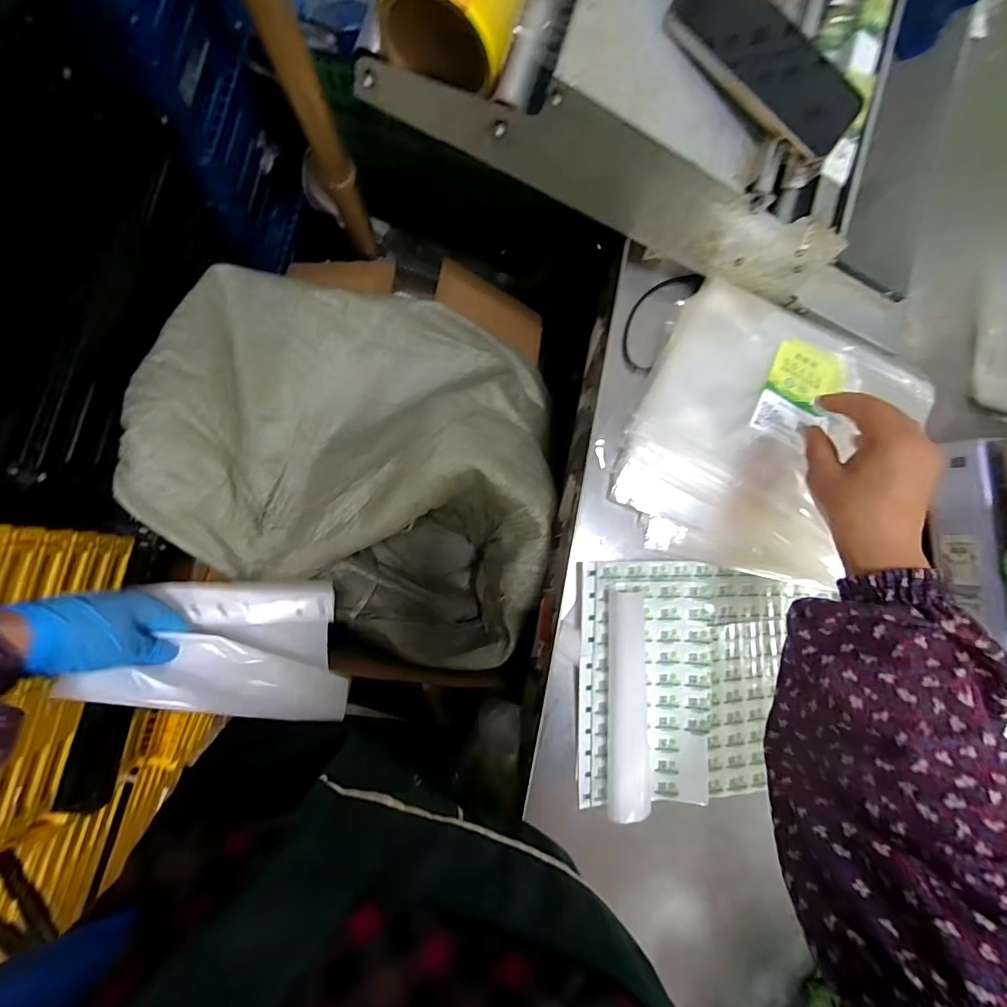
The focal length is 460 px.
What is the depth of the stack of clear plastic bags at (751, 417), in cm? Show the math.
Edge pixels: (800, 316), (683, 558)
True span: about 26.7 cm
Apparent span = sqrt((800 - 683)^2 + (558 - 316)^2) = 269 px
Depth = focal length * true span / apparent span = 460 * 26.7 / 269 = 45.7 cm
